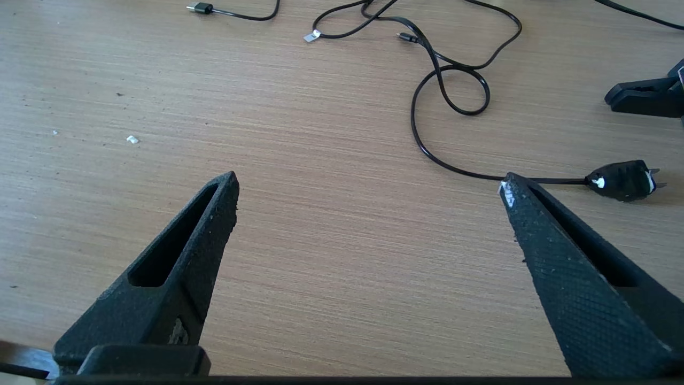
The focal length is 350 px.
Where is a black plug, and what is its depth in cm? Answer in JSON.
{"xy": [621, 181], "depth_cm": 26.1}
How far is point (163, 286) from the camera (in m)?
0.07
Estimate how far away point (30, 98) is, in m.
0.34
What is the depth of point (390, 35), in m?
0.36
